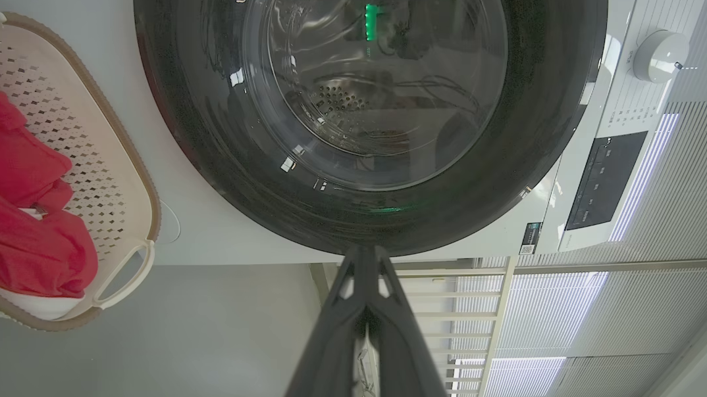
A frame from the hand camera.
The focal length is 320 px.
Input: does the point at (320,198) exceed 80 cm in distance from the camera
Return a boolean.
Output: false
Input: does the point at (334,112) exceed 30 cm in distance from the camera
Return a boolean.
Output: true
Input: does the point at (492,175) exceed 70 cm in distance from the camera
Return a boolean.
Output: false
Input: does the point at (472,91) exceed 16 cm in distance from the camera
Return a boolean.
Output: true
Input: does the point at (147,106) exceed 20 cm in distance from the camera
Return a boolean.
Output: true
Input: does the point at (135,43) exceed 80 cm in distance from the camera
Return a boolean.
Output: false
